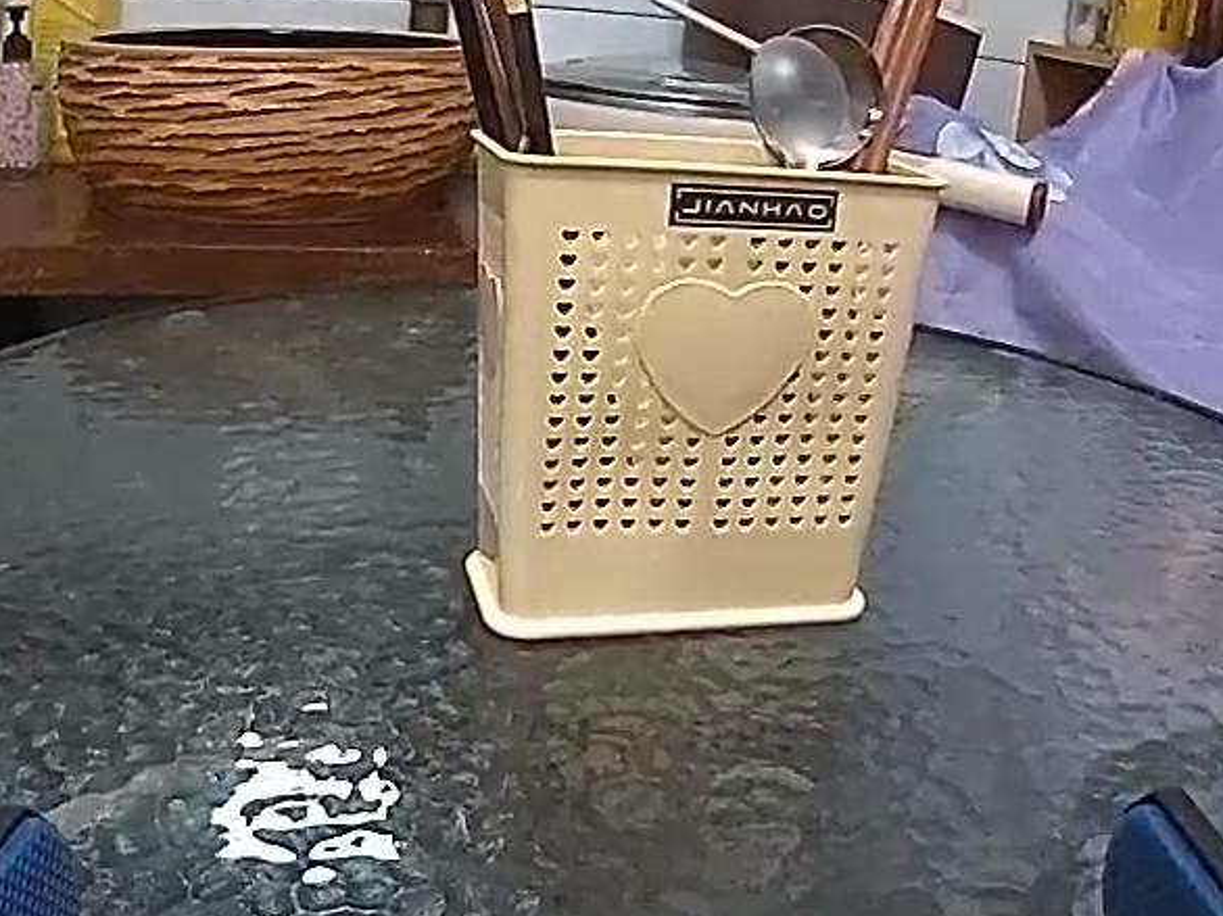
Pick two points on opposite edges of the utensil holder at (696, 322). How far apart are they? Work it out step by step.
True size: about 13.8 cm
Edges: (478, 383), (897, 391)
Apparent size = sqrt((897 - 478)^2 + (391 - 383)^2) = 419 px
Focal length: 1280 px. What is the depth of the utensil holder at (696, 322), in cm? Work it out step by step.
Distance from the camera = focal length * true size / apparent size = 1280 * 13.8 / 419 = 42.2 cm
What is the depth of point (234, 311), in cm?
76.8
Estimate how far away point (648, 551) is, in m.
0.42
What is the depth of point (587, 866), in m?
0.31
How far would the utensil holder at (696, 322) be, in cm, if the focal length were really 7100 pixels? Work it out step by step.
Distance from the camera = focal length * true size / apparent size = 7100 * 13.8 / 419 = 233.8 cm
